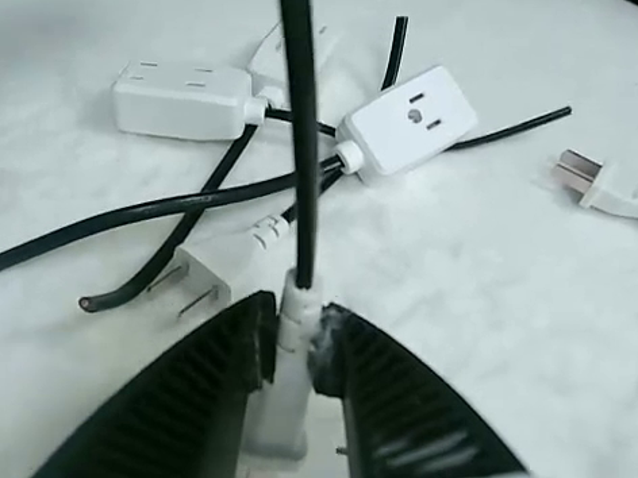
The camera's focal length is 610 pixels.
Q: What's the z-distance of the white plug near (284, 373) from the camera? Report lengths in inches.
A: 5.2 inches
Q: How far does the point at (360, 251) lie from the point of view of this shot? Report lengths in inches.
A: 8.3 inches
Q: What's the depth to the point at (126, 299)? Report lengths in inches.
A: 7.1 inches
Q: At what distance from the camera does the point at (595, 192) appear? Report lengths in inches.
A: 9.0 inches
